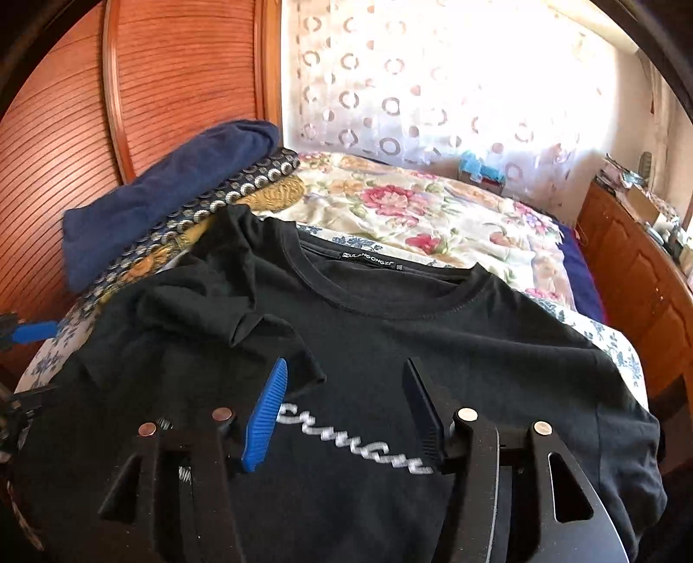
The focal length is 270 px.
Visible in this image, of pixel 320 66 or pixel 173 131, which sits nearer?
pixel 173 131

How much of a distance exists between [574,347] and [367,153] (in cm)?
199.9

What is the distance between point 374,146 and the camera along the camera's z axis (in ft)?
5.78

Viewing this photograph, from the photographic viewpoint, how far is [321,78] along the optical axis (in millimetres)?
1485

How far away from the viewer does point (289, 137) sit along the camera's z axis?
1.92 m

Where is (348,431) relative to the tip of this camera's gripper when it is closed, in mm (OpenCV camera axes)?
(1, 44, 21)

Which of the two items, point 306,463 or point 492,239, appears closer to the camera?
point 306,463

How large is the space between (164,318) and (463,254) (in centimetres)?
74.1

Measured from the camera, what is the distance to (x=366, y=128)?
1.68m

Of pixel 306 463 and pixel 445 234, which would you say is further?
pixel 445 234

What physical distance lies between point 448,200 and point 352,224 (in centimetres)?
47.4

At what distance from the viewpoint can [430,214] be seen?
896 millimetres

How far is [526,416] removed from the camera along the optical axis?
14.8 centimetres

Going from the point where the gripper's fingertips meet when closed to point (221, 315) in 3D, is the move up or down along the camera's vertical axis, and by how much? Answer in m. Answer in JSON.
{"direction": "up", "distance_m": 0.025}

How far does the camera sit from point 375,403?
16.3 cm

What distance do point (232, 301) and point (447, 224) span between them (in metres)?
0.83

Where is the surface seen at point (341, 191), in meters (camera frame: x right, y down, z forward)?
(-0.017, -0.407, 0.973)

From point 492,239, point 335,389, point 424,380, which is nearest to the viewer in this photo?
point 424,380

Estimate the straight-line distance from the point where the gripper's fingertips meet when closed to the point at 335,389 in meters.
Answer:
0.04

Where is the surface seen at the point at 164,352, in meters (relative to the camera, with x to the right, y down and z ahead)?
(-0.133, 0.039, 0.163)

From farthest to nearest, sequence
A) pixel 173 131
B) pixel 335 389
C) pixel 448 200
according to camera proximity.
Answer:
1. pixel 448 200
2. pixel 173 131
3. pixel 335 389

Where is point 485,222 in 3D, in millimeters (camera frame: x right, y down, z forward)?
(530, -289, 897)

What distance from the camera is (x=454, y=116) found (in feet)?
4.58

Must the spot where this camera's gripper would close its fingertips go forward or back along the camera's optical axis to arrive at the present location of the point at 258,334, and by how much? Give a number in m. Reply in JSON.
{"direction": "forward", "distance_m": 0.053}

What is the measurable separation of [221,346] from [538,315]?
0.27 m

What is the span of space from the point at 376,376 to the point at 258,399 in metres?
0.11

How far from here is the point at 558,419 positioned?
0.465 feet
